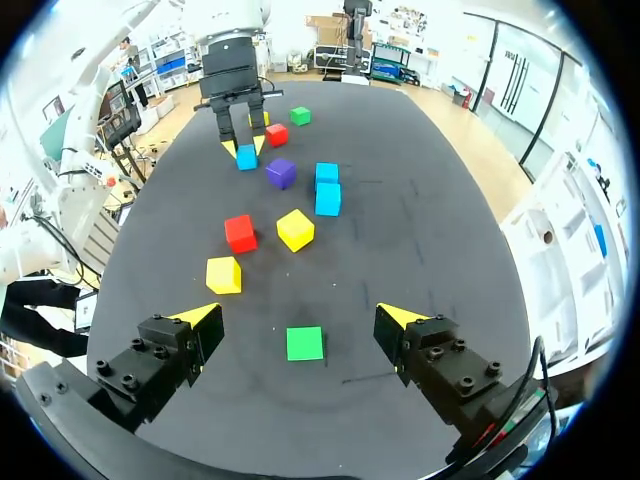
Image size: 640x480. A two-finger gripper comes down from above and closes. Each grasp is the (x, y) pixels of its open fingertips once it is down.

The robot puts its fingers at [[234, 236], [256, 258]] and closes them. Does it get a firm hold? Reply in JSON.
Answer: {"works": false, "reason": "finger_hits_object"}

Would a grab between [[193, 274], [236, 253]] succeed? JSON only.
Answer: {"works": false, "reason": "finger_hits_object"}

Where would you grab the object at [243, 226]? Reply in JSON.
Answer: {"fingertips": [[223, 244], [264, 232]]}

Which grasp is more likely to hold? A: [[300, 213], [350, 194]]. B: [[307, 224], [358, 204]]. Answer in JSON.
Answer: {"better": "A", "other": "slips"}

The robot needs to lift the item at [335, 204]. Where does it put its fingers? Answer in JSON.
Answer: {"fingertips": [[308, 201], [347, 206]]}

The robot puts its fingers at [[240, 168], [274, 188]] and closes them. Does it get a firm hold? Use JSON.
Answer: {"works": false, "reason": "finger_hits_object"}

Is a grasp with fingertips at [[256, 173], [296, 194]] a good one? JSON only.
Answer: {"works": true}

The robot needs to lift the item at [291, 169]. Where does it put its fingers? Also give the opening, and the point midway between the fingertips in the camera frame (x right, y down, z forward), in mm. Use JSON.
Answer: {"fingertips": [[260, 182], [299, 169]], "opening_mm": 62, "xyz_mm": [-39, -86, 306]}

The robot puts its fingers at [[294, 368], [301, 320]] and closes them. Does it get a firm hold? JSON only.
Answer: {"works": true}

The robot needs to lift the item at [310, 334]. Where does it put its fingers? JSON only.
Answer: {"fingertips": [[278, 344], [331, 343]]}

